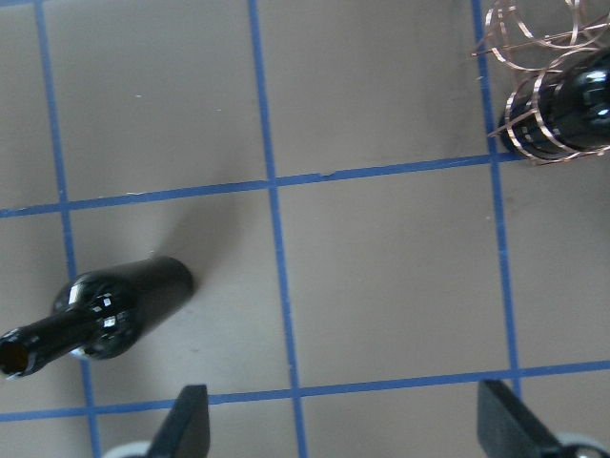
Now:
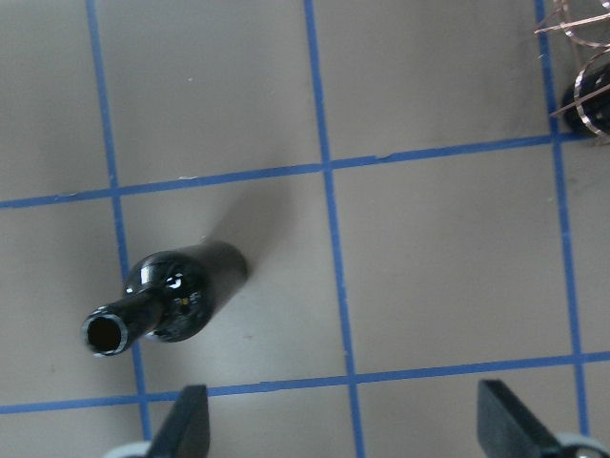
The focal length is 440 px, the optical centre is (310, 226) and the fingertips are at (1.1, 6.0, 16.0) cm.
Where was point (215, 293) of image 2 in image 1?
[146, 311]
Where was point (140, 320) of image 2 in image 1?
[57, 341]
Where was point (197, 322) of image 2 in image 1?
[128, 339]
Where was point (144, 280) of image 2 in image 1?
[72, 299]
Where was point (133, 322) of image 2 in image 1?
[48, 344]
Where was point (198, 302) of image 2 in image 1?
[127, 321]
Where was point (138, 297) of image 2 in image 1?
[58, 317]
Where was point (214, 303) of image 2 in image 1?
[145, 321]
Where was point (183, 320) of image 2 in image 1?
[111, 338]
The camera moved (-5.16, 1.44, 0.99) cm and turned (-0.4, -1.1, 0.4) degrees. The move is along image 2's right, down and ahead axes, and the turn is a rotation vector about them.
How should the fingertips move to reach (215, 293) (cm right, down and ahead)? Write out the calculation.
In image 1: (146, 311)
Lens distortion: small
With the camera's turn undone = (146, 311) rotated by (0.4, 1.1, -0.4) degrees = (156, 308)
Parallax in x = 156 - 215 = -59 px
Pixels from centre = 156 - 310 = -154 px
Depth = (focal length × move right - pixels from centre × move ahead) / parallax = (440 × (-5.16) - (-154) × 0.99) / (-59) = (-2270.4 - (-152.46)) / (-59) = -2117.94 / (-59) = 35.9 cm
Right of the camera = (x - centre x) × depth / focal length = (215 - 310) × 35.9 / 440 = -7.8 cm
Down from the camera = (y - centre y) × depth / focal length = (293 - 226) × 35.9 / 440 = 5.5 cm
Offset = (right, down, depth) - fingertips = (-7.8, 5.5, 35.9) - (1.1, 6.0, 16.0) = (-8.9, -0.5, 19.9) cm
Between the fingers? no
